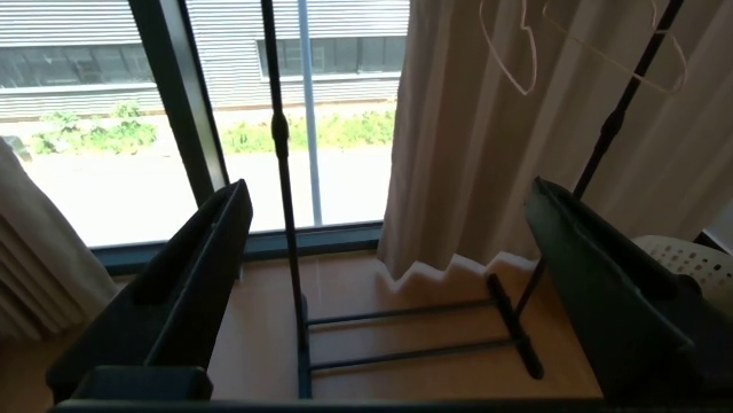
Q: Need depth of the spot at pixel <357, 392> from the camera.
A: 45.2 in
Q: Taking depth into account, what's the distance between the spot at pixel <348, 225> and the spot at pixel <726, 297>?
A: 51.4 in
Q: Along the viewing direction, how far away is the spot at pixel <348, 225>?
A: 62.9 in
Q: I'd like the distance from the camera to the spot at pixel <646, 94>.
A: 40.7 in
